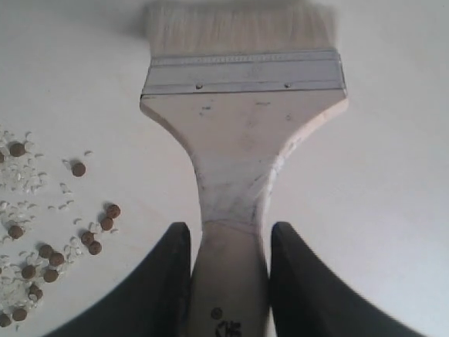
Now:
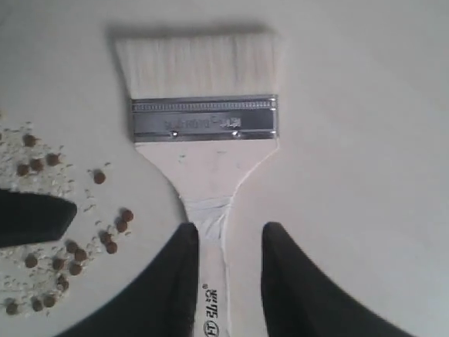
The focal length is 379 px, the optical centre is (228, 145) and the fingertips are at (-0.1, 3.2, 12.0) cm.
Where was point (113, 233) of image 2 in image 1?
[96, 231]
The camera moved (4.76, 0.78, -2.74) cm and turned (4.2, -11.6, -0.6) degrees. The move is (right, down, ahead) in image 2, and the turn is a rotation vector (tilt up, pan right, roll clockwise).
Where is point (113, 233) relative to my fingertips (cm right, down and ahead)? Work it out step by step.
In image 1: (96, 231)
Lens distortion: small
With the camera's turn undone = (96, 231) rotated by (-4.2, 11.6, 0.6) degrees = (175, 255)
Shift in x = 175 - 113 = 62 px
Pixels from centre = 175 - 228 = -53 px
Depth = (focal length * move right - pixels from centre * move ahead) / shift = (379 * 4.76 - (-53) * (-2.74)) / 62 = (1804.04 - 145.22) / 62 = 1658.82 / 62 = 26.8 cm
Right of the camera = (x - centre x) * depth / focal length = (113 - 228) * 26.8 / 379 = -8.1 cm
Down from the camera = (y - centre y) * depth / focal length = (233 - 145) * 26.8 / 379 = 6.2 cm
From the fingertips = (right, down, depth) - fingertips = (-8.1, 6.2, 26.8) - (-0.1, 3.2, 12.0) = (-8.0, 3.0, 14.8) cm
Between the fingers? no
